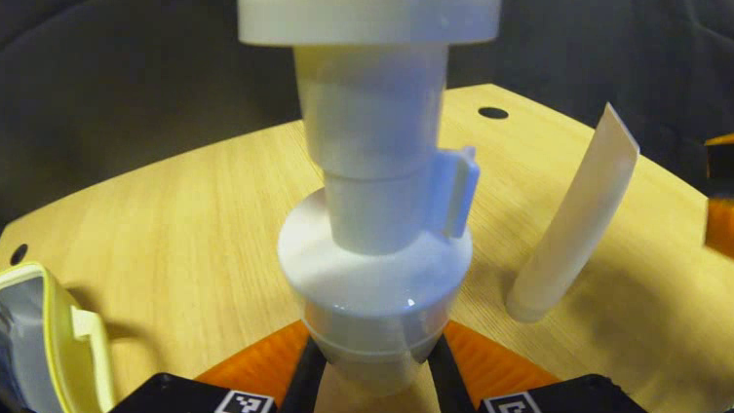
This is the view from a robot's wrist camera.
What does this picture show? A gripper with orange and black fingers is at a white plastic object above a light wooden table, with a slanted-top white tube standing to the right and a yellowish-rimmed object with a handle at the left edge.
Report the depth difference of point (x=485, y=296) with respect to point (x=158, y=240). Approx. -0.042 m
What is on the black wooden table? The table is light tan, not black; white objects and a yellowish-rimmed one are on or above it.
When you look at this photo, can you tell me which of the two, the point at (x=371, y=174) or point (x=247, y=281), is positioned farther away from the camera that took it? Point (x=247, y=281)
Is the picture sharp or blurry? Somewhat soft and blurry.
